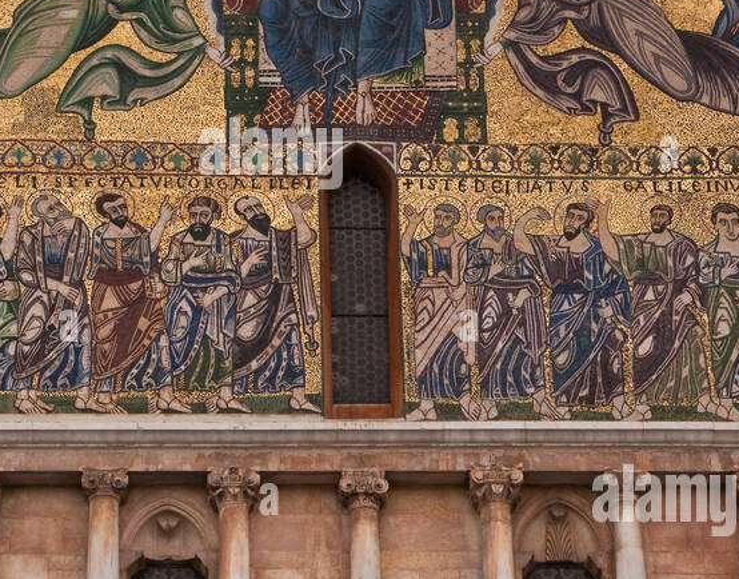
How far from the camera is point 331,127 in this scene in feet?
71.0

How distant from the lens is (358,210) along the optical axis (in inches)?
851

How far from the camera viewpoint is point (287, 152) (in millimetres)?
21553

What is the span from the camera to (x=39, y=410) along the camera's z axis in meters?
20.5

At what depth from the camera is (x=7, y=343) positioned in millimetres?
20803

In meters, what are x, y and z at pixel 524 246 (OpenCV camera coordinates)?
(1.10, -0.31, 21.33)

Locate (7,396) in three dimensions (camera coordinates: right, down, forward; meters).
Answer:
(-2.50, 0.74, 20.59)

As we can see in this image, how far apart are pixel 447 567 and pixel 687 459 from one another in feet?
5.95

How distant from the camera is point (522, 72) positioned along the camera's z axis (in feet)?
72.1

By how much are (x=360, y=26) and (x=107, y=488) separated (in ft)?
13.6

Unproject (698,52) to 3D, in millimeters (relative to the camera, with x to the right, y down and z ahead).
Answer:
(2434, -1754, 22212)

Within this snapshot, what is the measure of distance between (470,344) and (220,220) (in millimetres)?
1996

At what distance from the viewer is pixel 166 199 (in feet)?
70.0

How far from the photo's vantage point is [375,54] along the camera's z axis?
21.9 meters

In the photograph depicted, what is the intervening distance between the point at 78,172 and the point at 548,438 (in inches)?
154

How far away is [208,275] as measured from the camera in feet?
69.2

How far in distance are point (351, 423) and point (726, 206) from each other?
3313mm

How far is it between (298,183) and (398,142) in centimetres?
79
